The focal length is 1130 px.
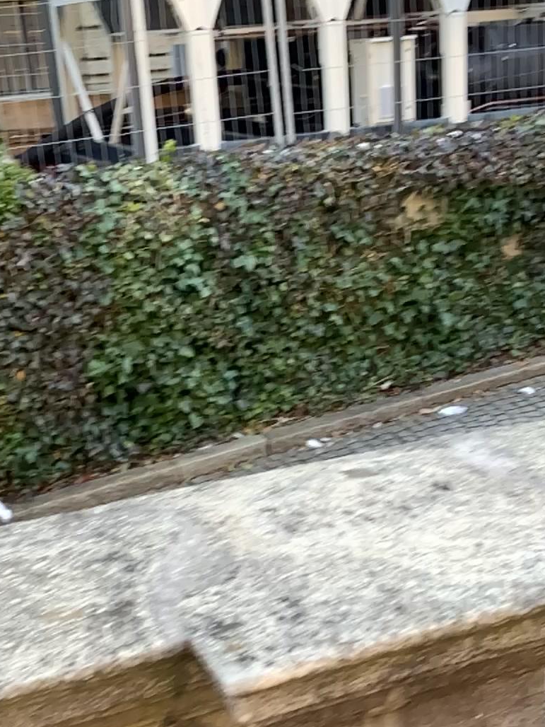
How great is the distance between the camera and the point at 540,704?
53.7 inches

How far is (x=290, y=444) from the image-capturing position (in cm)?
155

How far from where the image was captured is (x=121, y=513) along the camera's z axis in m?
1.31

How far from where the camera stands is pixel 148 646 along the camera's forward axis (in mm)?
1046

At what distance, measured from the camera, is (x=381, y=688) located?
45.9 inches

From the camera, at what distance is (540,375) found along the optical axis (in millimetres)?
1771

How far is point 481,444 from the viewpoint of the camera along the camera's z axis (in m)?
1.48

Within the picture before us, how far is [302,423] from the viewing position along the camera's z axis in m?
1.66
